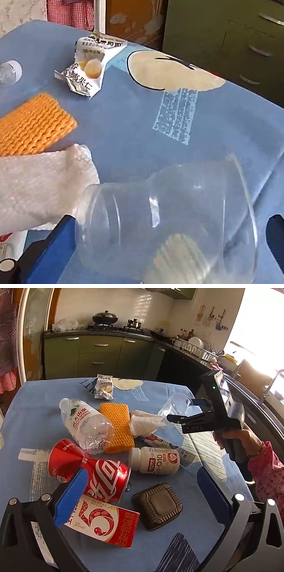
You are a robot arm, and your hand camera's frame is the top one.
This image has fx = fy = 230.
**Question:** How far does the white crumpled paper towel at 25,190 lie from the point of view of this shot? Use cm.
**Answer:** It's about 12.5 cm away.

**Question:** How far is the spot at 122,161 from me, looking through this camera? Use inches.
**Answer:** Estimated at 7.5 in.

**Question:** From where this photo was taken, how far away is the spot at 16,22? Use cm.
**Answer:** Approximately 81.6 cm.

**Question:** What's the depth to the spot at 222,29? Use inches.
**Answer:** 46.7 in or so.

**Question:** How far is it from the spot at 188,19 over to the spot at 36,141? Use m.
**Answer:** Looks like 1.378 m.

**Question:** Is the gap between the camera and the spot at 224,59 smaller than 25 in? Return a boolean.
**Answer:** False

